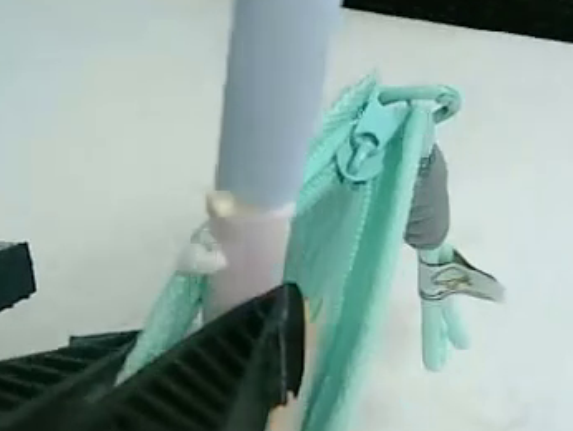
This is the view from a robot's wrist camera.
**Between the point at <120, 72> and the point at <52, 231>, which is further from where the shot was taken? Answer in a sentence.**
The point at <120, 72> is deeper.

